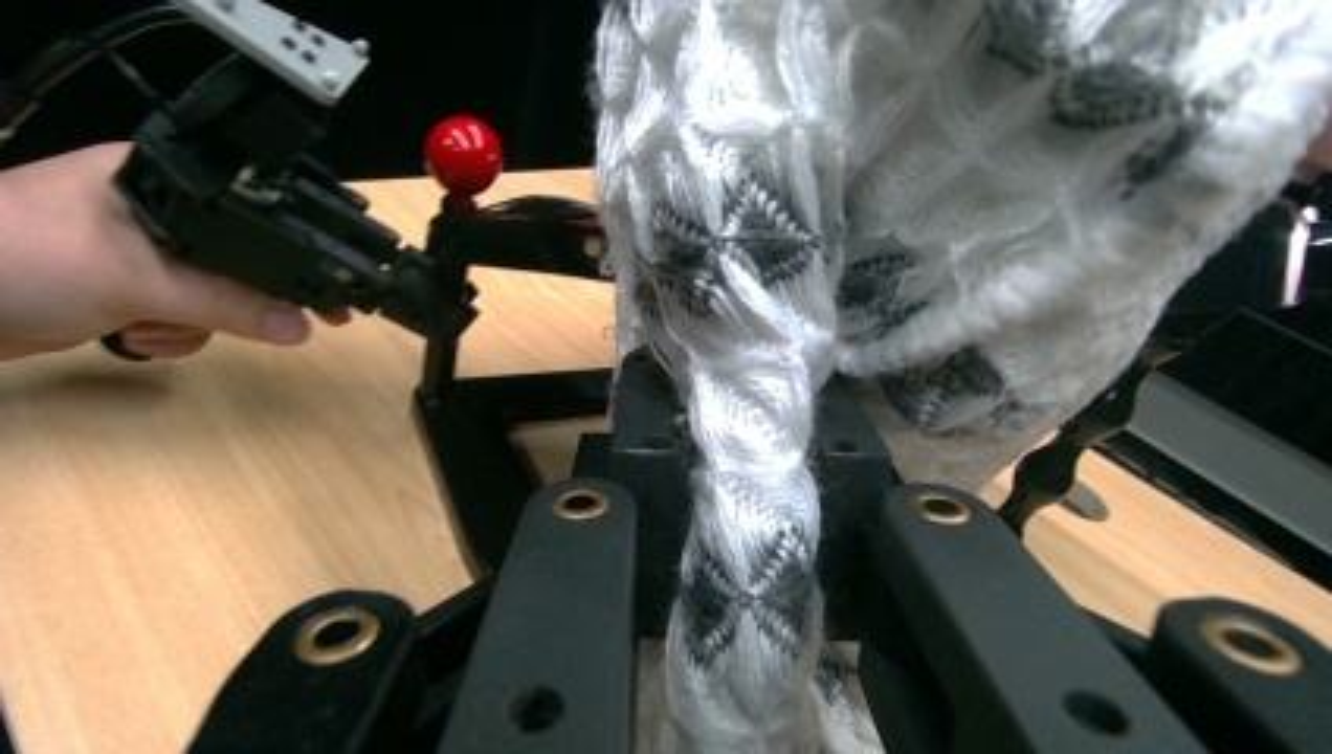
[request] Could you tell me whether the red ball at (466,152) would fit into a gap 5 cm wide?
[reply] Yes.
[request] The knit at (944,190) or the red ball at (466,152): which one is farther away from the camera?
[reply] red ball
